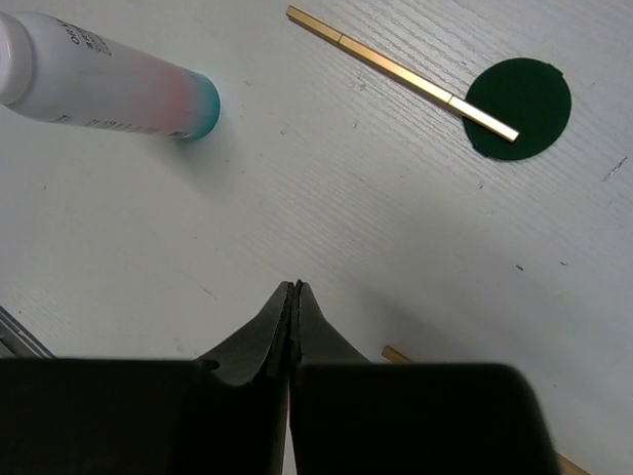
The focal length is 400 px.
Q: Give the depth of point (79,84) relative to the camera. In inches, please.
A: 6.7
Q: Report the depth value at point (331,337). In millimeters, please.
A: 93
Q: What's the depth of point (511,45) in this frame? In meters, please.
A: 0.217
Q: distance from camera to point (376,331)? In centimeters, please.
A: 26.4
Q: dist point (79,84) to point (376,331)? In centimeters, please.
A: 21.2
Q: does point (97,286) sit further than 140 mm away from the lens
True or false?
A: True
